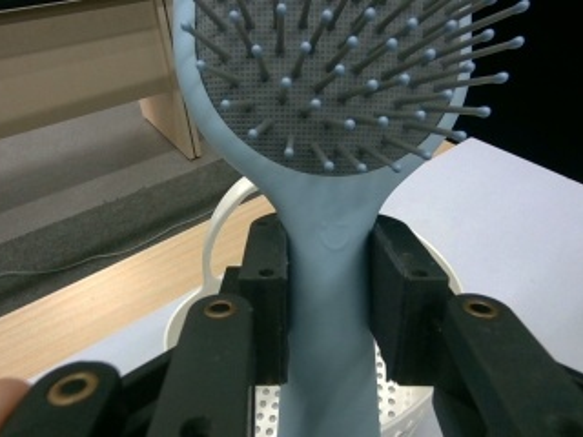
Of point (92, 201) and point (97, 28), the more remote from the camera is point (92, 201).
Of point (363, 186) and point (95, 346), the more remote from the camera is point (95, 346).
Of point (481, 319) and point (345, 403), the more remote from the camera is point (345, 403).
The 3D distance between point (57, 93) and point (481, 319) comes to one hundred sixty-eight centimetres.
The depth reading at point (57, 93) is one hundred forty-two centimetres.
